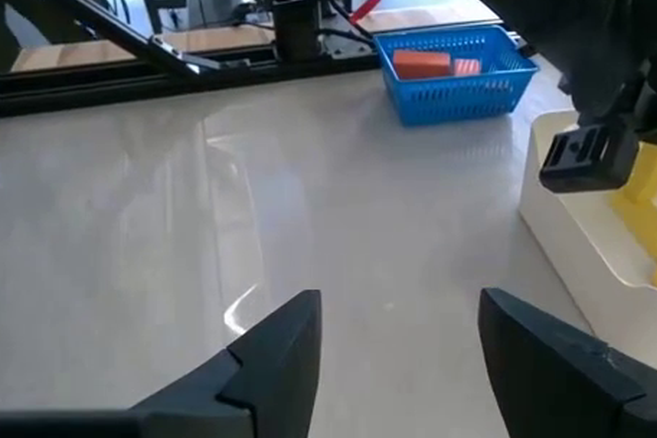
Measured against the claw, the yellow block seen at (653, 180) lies right.
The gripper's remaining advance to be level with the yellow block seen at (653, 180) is 26.1 cm.
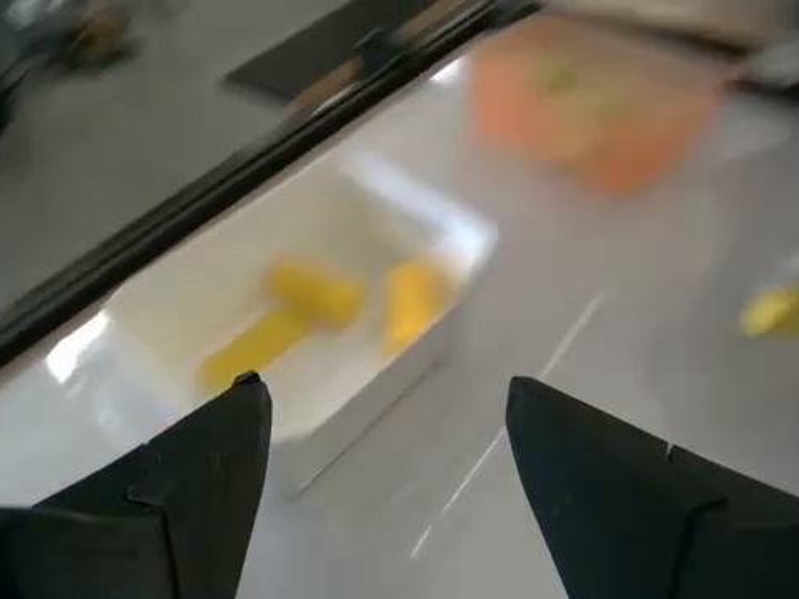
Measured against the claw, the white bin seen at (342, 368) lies left.
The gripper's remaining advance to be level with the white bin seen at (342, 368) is 22.5 cm.
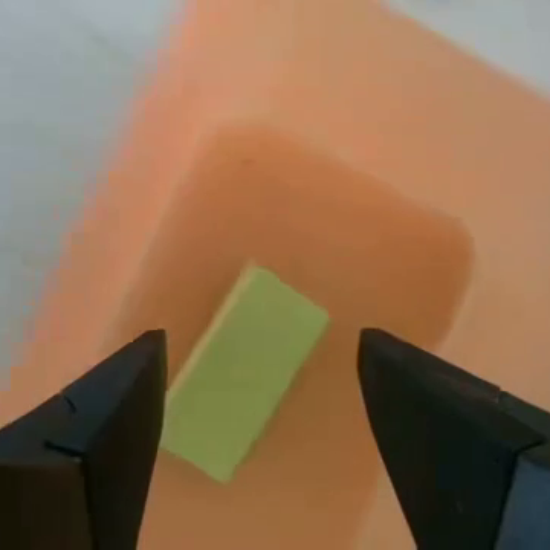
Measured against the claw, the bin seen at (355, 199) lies right.
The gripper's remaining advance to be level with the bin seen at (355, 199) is 8.1 cm.
